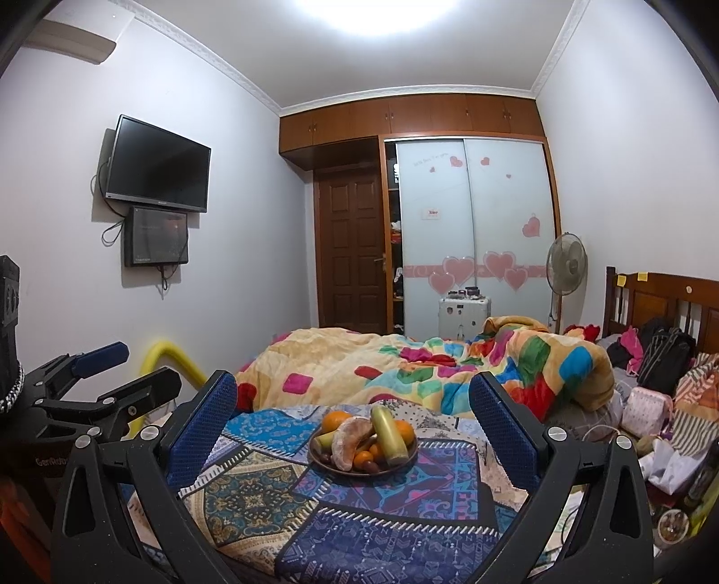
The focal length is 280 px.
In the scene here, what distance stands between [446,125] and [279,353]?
2.283 meters

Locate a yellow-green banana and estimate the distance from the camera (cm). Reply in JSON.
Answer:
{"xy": [390, 434], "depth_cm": 40.2}

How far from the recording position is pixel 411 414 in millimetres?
648

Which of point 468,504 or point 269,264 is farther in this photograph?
point 269,264

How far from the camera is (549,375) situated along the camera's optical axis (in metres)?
0.589

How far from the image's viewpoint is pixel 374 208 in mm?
2894

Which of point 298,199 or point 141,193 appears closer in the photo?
point 141,193

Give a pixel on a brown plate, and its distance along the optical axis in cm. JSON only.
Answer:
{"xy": [315, 456], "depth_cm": 41.5}

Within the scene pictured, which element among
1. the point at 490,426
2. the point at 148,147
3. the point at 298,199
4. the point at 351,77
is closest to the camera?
the point at 490,426

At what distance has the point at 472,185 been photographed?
2.053 m

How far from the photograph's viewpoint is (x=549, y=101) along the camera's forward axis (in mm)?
1441

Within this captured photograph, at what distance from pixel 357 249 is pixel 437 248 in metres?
1.022

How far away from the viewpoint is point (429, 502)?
305mm

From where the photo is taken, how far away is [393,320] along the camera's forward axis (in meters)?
2.411

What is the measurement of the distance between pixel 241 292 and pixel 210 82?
1.666 meters

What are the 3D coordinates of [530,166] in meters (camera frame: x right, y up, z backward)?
(1.571, 1.150, -1.856)

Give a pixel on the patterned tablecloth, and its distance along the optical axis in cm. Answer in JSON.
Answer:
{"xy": [252, 494], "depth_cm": 32.6}

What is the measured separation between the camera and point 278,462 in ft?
1.379

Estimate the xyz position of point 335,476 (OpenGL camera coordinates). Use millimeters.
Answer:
(-25, -290, -383)

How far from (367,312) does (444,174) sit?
1625 mm
